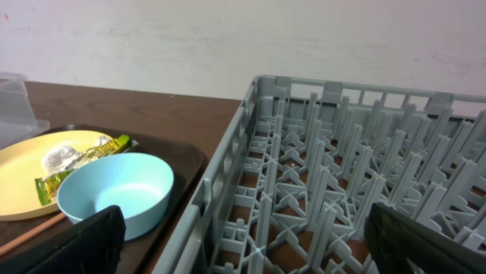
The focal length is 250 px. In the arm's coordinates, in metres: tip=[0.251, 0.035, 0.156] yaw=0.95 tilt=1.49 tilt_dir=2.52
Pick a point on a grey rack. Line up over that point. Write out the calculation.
Grey rack: pixel (317, 156)
Going straight down, the gripper lands: below the image
Error right in the image ~ 0.092 m
Error up in the image ~ 0.184 m
Image right, in the arm's axes = (cos(yaw), sin(yaw)) = (cos(0.95), sin(0.95)) = (0.582, 0.813)
Image up, in the arm's axes = (-sin(yaw), cos(yaw)) = (-0.813, 0.582)
Move = error right * image right + error up * image up = 0.092 * (0.582, 0.813) + 0.184 * (-0.813, 0.582) = (-0.096, 0.182) m
Target = tip + move = (0.251, 0.035) + (-0.096, 0.182) = (0.155, 0.217) m
Length of the move = sqrt((-0.096)**2 + 0.182**2) = 0.206 m
Lined up before the move (within 0.02 m)? 0.206 >= 0.02, so no
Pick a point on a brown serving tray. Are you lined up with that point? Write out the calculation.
Brown serving tray: pixel (186, 159)
Going straight down, the gripper lands: below the image
Error right in the image ~ -0.090 m
Error up in the image ~ 0.267 m
Image right, in the arm's axes = (cos(yaw), sin(yaw)) = (cos(0.95), sin(0.95)) = (0.582, 0.813)
Image up, in the arm's axes = (-sin(yaw), cos(yaw)) = (-0.813, 0.582)
Move = error right * image right + error up * image up = -0.090 * (0.582, 0.813) + 0.267 * (-0.813, 0.582) = (-0.269, 0.082) m
Target = tip + move = (0.251, 0.035) + (-0.269, 0.082) = (-0.018, 0.117) m
Length of the move = sqrt((-0.269)**2 + 0.082**2) = 0.281 m
Lined up (within 0.02 m)? 0.281 >= 0.02, so no
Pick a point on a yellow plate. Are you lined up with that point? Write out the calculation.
Yellow plate: pixel (20, 167)
Going straight down, the gripper lands: below the image
Error right in the image ~ -0.326 m
Error up in the image ~ 0.224 m
Image right, in the arm's axes = (cos(yaw), sin(yaw)) = (cos(0.95), sin(0.95)) = (0.582, 0.813)
Image up, in the arm's axes = (-sin(yaw), cos(yaw)) = (-0.813, 0.582)
Move = error right * image right + error up * image up = -0.326 * (0.582, 0.813) + 0.224 * (-0.813, 0.582) = (-0.372, -0.135) m
Target = tip + move = (0.251, 0.035) + (-0.372, -0.135) = (-0.121, -0.100) m
Length of the move = sqrt((-0.372)**2 + (-0.135)**2) = 0.396 m
Lined up (within 0.02 m)? 0.396 >= 0.02, so no
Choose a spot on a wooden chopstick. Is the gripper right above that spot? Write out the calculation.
Wooden chopstick: pixel (46, 224)
Going straight down, the gripper lands: below the image
Error right in the image ~ -0.219 m
Error up in the image ~ 0.124 m
Image right, in the arm's axes = (cos(yaw), sin(yaw)) = (cos(0.95), sin(0.95)) = (0.582, 0.813)
Image up, in the arm's axes = (-sin(yaw), cos(yaw)) = (-0.813, 0.582)
Move = error right * image right + error up * image up = -0.219 * (0.582, 0.813) + 0.124 * (-0.813, 0.582) = (-0.228, -0.106) m
Target = tip + move = (0.251, 0.035) + (-0.228, -0.106) = (0.023, -0.071) m
Length of the move = sqrt((-0.228)**2 + (-0.106)**2) = 0.251 m
Lined up (within 0.02 m)? 0.251 >= 0.02, so no
